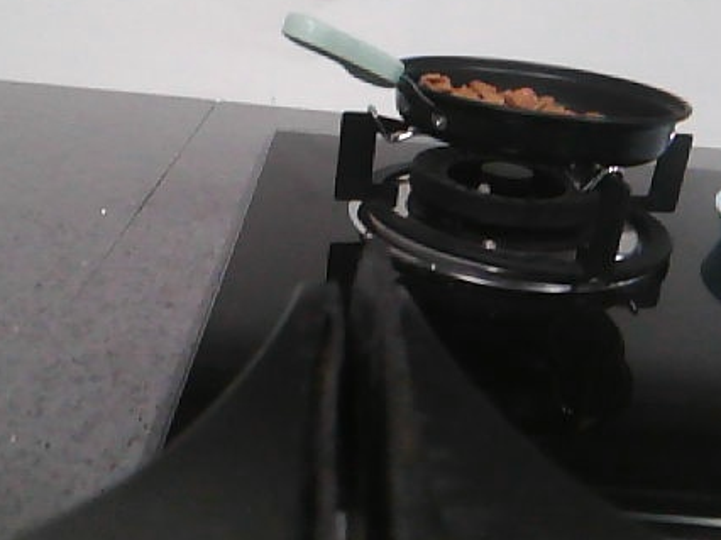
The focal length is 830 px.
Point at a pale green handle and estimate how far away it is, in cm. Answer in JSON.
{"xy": [368, 63], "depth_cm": 38.0}
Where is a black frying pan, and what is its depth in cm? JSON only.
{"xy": [632, 131], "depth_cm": 39.0}
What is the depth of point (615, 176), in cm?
38.3
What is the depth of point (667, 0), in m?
0.722
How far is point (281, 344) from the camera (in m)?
0.101
